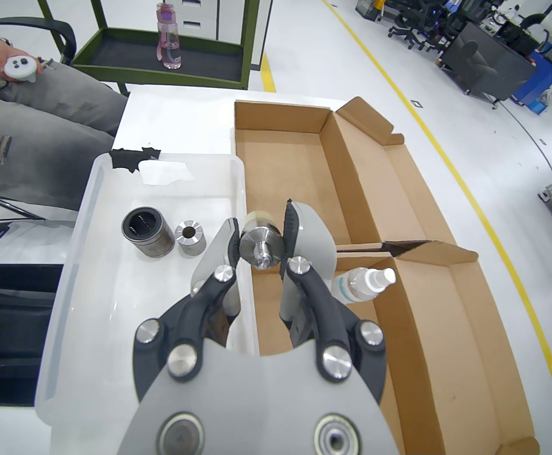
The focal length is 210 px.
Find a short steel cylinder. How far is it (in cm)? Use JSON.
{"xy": [258, 255], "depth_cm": 10.6}
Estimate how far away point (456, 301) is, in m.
0.35
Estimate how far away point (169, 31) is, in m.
0.74
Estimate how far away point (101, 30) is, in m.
0.81
